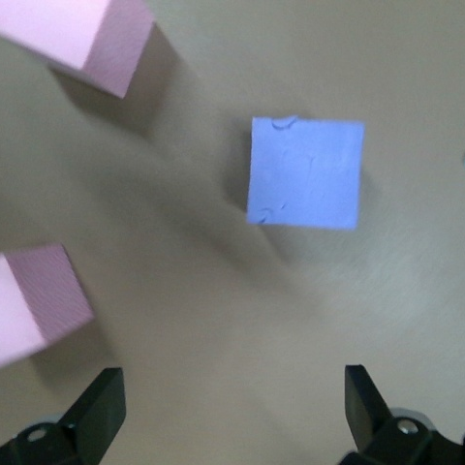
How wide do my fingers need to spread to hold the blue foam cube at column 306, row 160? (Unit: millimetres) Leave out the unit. 60
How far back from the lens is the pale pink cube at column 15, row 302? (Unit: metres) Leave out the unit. 0.221
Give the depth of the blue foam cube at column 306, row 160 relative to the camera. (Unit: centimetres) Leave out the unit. 20.7
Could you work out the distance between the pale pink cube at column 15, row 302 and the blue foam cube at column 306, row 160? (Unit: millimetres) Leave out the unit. 190
